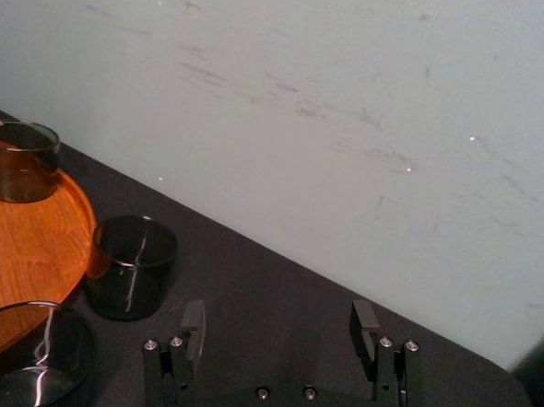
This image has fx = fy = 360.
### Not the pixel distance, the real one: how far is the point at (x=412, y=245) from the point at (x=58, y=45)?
49.4 cm

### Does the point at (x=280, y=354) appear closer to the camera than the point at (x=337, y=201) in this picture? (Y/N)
Y

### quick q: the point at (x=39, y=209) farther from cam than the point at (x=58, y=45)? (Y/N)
N

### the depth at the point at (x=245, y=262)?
40.4 cm

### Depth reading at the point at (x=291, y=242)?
44.4 cm

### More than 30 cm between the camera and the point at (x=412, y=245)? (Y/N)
Y

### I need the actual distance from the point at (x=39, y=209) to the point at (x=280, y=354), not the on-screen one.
27.1 cm

